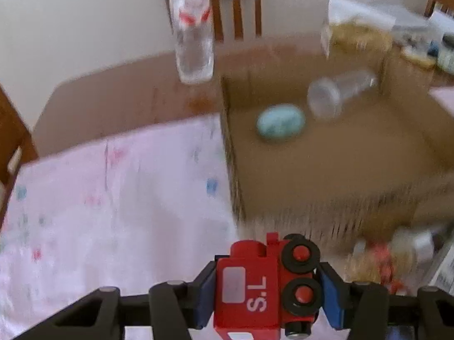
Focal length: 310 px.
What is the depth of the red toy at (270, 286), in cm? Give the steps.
True size ≈ 4.4 cm
Opposite edges: (216, 286), (321, 287)
Size in the image = √((321 − 216)² + (287 − 286)²) = 105 px
Distance = focal length × true size ÷ size in the image = 310 × 4.4 ÷ 105 = 13.0 cm
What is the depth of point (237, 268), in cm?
13.0
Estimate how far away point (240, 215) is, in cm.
21.6
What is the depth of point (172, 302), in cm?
8.8
